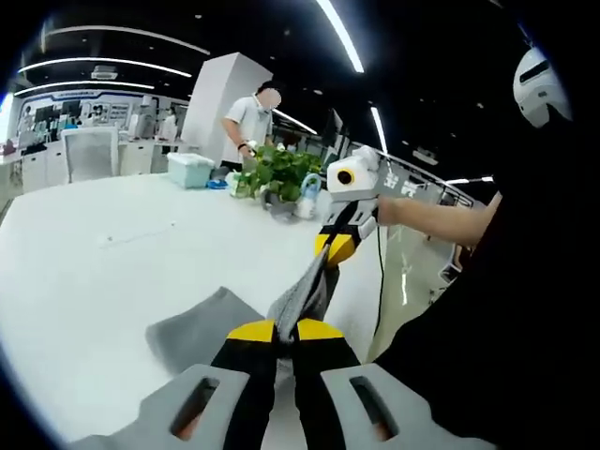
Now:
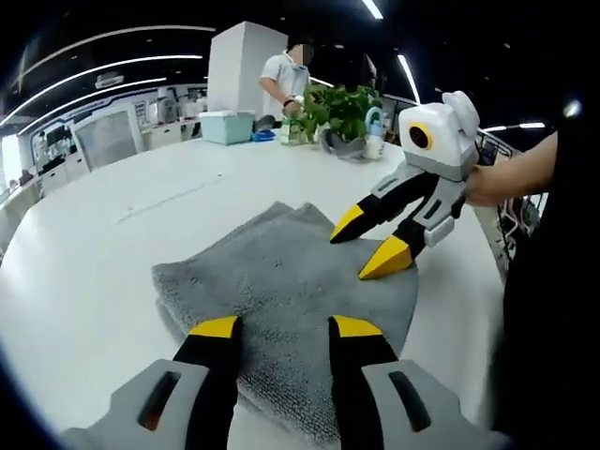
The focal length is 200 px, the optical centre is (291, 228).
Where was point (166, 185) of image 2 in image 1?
[135, 224]
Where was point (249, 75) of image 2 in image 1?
[227, 107]
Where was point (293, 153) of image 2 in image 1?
[238, 208]
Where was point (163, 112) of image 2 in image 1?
[142, 125]
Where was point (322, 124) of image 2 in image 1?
[265, 184]
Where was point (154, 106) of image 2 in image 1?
[135, 116]
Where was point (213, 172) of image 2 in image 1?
[169, 220]
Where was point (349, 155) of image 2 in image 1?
[281, 214]
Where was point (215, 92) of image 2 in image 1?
[193, 116]
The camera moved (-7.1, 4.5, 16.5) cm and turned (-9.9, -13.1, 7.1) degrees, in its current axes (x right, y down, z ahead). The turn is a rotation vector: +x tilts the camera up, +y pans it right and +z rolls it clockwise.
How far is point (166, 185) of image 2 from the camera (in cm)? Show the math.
In image 1: (135, 224)
Lens distortion: too large to triangulate
Depth by eye ~ 35.3 cm
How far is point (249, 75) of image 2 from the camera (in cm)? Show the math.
In image 1: (227, 107)
Lens distortion: too large to triangulate
Depth by eye ~ 247.5 cm
